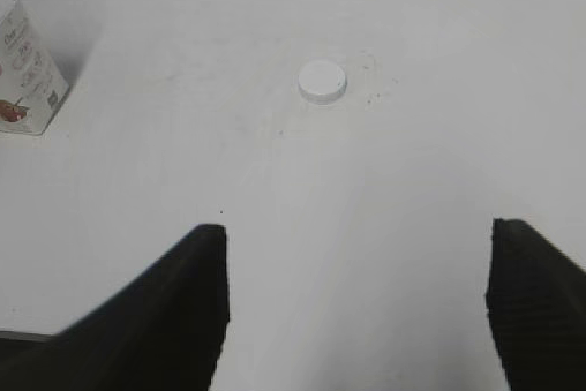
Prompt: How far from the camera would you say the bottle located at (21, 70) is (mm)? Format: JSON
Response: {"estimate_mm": 389}

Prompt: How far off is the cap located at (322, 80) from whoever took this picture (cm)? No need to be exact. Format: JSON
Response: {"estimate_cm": 46}

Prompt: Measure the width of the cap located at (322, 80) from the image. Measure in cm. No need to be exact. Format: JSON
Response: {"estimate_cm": 4}

